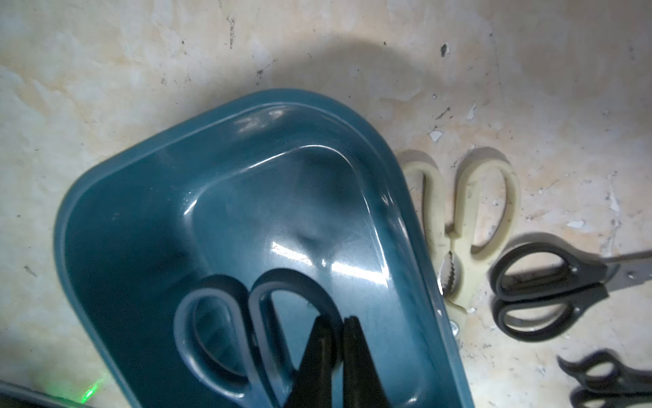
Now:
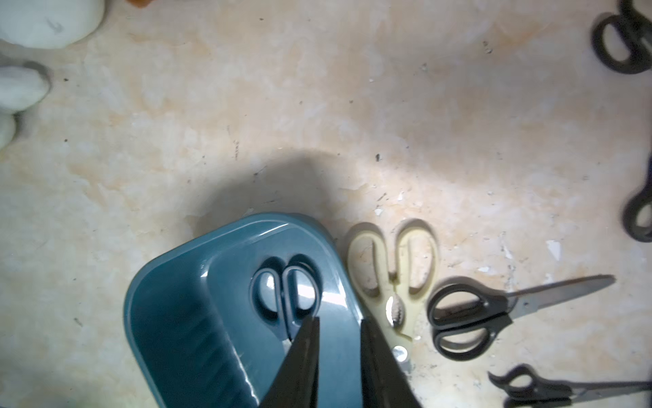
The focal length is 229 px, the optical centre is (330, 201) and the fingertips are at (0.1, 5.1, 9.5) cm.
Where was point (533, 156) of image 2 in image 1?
out of view
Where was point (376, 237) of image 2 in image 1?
[430, 173]
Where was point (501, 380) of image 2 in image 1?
[575, 367]
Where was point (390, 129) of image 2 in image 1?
[468, 4]
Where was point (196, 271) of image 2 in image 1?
[177, 207]
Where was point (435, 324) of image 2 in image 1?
[502, 294]
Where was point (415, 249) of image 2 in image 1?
[483, 192]
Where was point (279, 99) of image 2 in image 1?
out of view
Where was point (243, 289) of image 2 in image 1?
[244, 238]
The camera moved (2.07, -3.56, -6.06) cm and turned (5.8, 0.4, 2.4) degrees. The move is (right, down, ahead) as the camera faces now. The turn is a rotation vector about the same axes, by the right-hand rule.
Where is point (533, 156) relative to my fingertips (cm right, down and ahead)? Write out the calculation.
Match in image 1: out of view, so can't triangulate
Depth by eye ≈ 19.7 cm
Right of the camera ≈ 17.5 cm
Down from the camera ≈ -3.5 cm
From the fingertips = (right, down, depth) - fingertips = (17.5, -3.5, 19.7) - (0.1, 5.1, 9.5) = (17.4, -8.6, 10.2) cm
If I closed now, would that point be between the fingertips? no
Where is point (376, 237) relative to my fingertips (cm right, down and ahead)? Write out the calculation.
Match in image 1: (430, 173)
Lens distortion: small
Without the rotation = (430, 173) rotated by (-5.8, -0.4, -2.4) degrees = (427, 192)
Parallax in x = 427 - 376 = 51 px
Pixels from centre = 427 - 330 = 97 px
Depth = (focal length * move right - pixels from centre * move ahead) / parallax = (229 * 2.07 - 97 * (-6.06)) / 51 = (474.03 - (-587.82)) / 51 = 1061.85 / 51 = 20.8 cm
Right of the camera ≈ 4.2 cm
Down from the camera ≈ 3.1 cm
From the fingertips = (right, down, depth) - fingertips = (4.2, 3.1, 20.8) - (0.1, 5.1, 9.5) = (4.1, -2.0, 11.3) cm
If I closed now, would that point be between the fingertips? no
